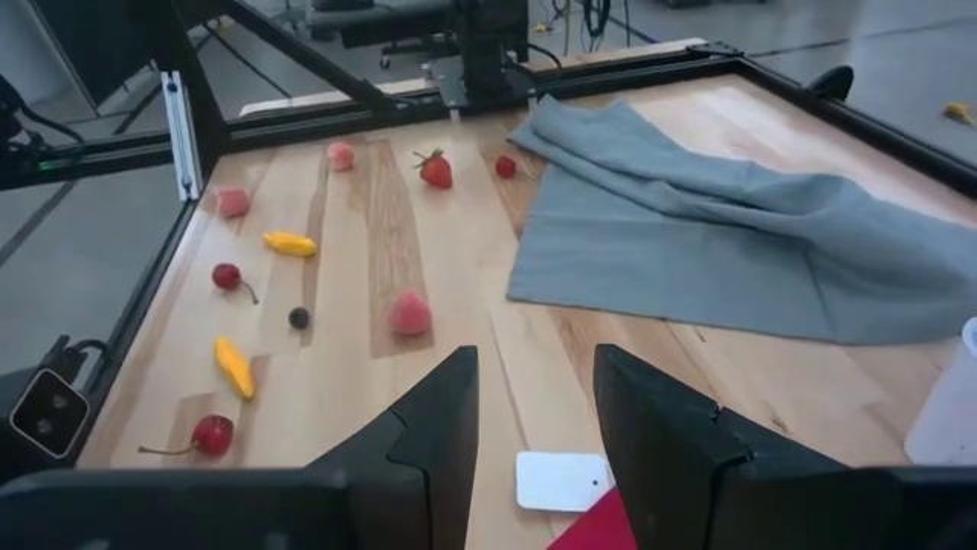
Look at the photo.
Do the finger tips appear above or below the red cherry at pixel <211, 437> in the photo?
In the photo, the finger tips are above the red cherry at pixel <211, 437>.
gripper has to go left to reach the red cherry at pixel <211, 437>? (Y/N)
Y.
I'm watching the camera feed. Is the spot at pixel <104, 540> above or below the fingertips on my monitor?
The spot at pixel <104, 540> appears below the fingertips in the image.
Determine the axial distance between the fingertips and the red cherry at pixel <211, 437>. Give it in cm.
14.5 cm in the pointing direction.
